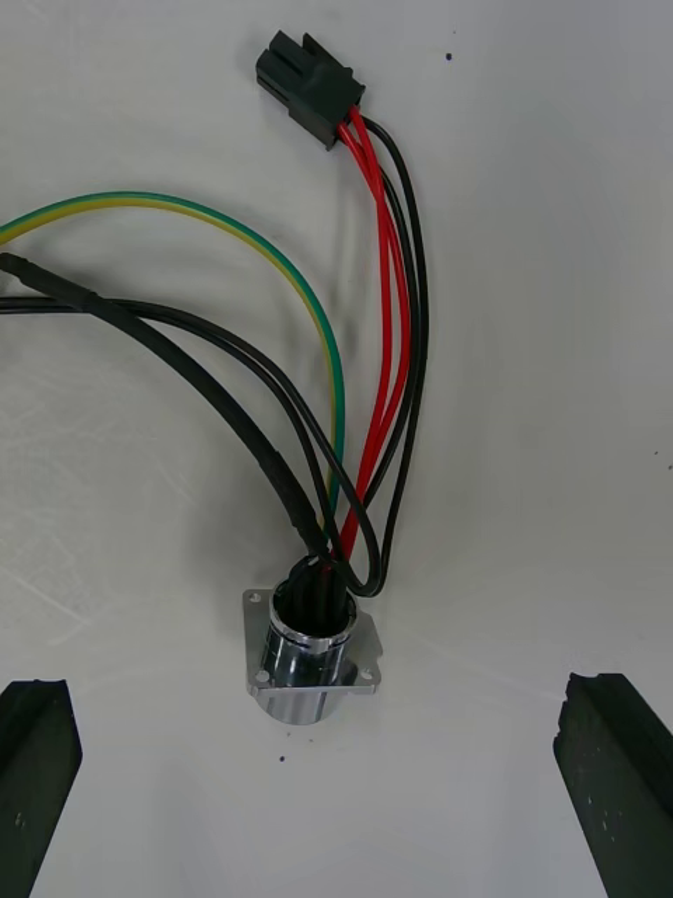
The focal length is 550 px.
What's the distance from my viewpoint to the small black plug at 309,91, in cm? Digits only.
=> 12.9
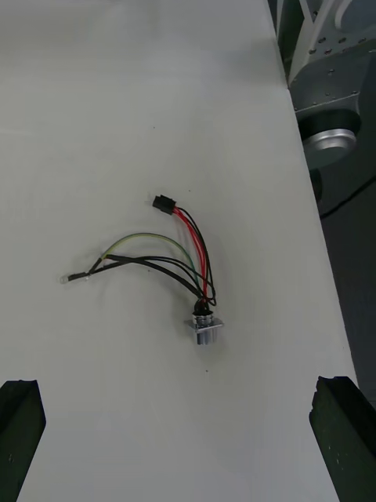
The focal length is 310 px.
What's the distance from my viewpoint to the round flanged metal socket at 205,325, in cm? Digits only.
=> 30.0
